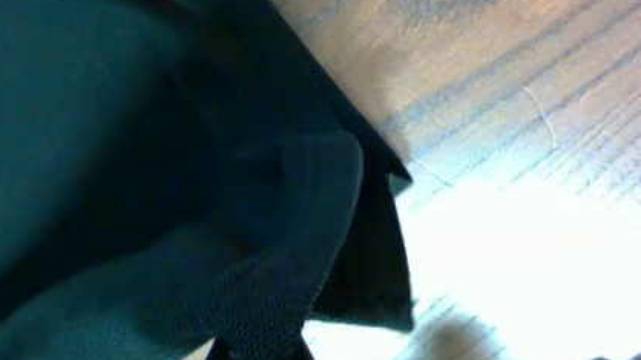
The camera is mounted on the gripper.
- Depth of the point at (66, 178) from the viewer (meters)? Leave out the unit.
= 0.253
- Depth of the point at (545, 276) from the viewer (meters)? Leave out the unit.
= 0.241
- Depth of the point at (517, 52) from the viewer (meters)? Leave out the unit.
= 0.215
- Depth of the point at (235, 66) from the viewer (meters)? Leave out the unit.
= 0.228
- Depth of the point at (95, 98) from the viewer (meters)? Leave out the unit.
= 0.239
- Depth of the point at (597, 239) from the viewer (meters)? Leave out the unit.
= 0.234
